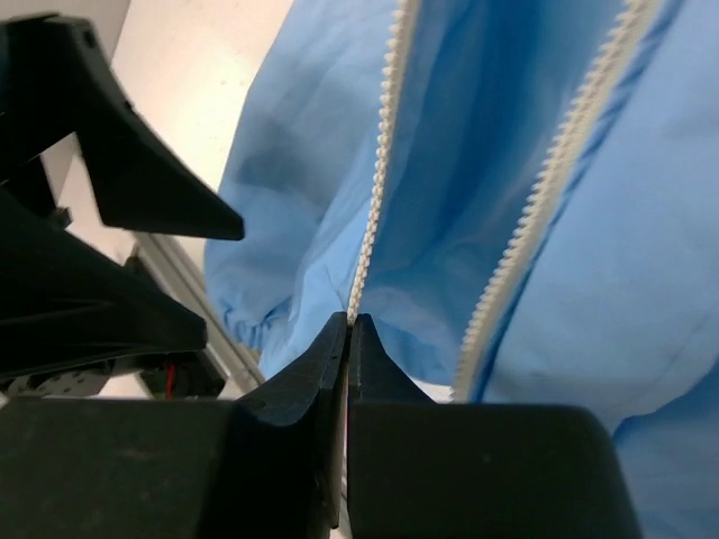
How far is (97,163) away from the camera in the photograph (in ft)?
0.71

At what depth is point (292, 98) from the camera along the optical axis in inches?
10.05

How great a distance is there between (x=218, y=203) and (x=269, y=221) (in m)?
0.06

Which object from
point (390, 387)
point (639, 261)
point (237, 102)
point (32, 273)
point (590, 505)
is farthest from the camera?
point (237, 102)

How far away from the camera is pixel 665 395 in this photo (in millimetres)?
119

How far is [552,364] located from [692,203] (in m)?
0.06

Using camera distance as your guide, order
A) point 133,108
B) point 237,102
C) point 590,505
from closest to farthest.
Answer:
point 590,505 → point 133,108 → point 237,102

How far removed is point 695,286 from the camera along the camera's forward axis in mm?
104

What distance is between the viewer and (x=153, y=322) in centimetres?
16.6

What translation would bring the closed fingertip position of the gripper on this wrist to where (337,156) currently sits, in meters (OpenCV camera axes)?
(-0.013, -0.083, 0.106)

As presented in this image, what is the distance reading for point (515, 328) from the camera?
0.14 m

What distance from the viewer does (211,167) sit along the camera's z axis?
41.8 cm

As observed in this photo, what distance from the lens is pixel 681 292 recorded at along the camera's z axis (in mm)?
106

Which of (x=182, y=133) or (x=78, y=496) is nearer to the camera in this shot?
(x=78, y=496)

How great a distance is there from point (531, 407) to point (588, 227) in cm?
10.2

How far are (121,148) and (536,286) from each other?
20.0 centimetres

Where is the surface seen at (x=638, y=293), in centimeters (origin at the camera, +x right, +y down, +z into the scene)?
(7.0, 0.7, 11.3)

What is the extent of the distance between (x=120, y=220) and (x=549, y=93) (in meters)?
0.22

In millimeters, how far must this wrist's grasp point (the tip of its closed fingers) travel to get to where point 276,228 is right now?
159

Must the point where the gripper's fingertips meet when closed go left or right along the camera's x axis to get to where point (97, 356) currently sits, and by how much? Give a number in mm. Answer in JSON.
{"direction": "left", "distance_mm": 98}

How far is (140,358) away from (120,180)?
25.6 cm

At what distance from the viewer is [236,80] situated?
15.66 inches

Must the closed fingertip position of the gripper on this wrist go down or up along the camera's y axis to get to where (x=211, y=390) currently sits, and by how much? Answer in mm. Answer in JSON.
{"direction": "down", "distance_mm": 97}

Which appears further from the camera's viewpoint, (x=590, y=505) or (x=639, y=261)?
(x=639, y=261)

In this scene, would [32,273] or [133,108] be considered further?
[133,108]

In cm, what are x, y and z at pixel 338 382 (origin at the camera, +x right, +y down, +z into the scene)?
(-0.7, 2.5, 9.3)

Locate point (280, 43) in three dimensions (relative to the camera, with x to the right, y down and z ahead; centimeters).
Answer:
(-5.2, -13.1, 25.7)
